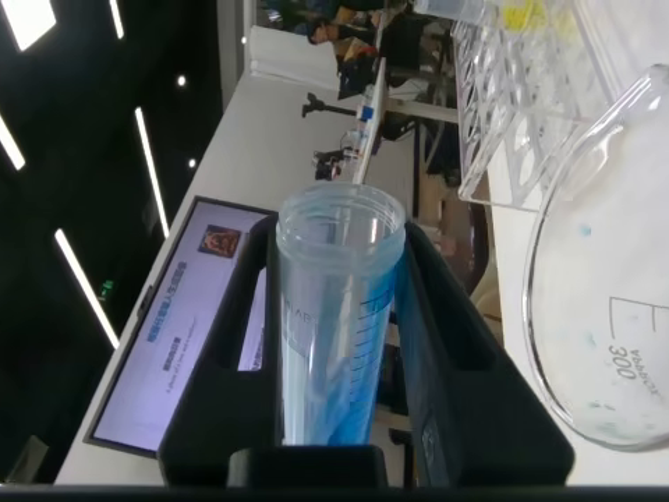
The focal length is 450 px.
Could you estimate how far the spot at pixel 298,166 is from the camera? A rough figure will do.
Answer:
4.2 m.
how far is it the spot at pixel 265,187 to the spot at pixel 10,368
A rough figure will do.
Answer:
3.0 m.
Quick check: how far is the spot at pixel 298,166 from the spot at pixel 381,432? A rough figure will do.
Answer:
2.4 m.
